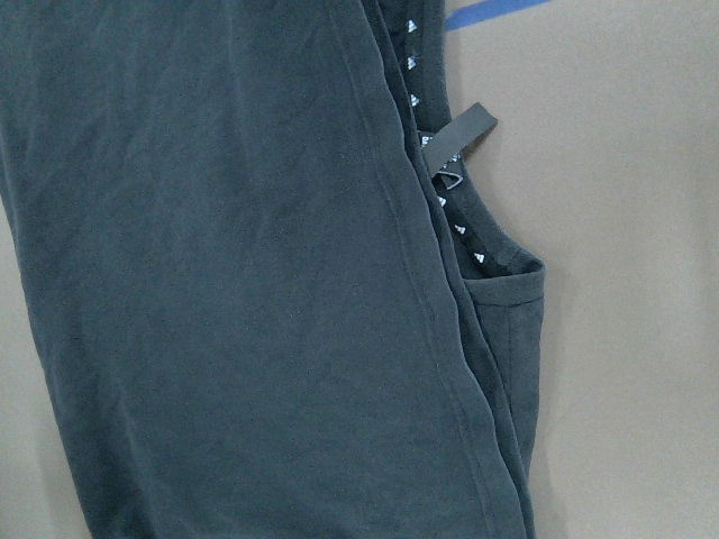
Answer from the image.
> What's the camera's distance to the surface at (502, 148)?
28.0 centimetres
> Is the gap between the camera and the surface at (522, 255) smaller than 11 centimetres? Answer yes or no.
No
> In terms of distance to the camera, which is greater: the surface at (627, 325) or the surface at (206, 144)?
The surface at (206, 144)
> distance from camera to the surface at (143, 288)?
36.4 centimetres
